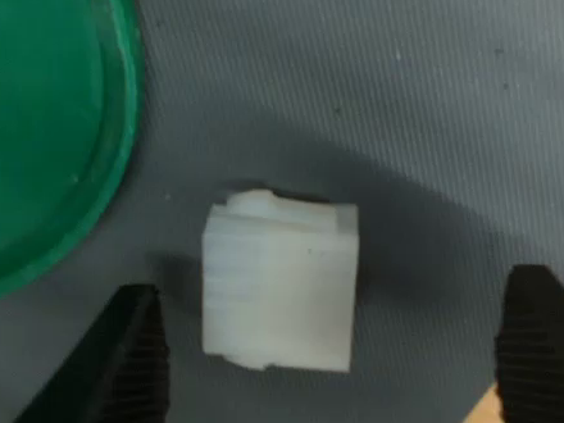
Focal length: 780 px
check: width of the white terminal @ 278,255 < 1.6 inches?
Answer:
yes
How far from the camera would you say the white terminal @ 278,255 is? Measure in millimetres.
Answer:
120
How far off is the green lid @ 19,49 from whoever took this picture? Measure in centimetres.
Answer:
12.2
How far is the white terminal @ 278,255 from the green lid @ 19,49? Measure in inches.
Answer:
2.0
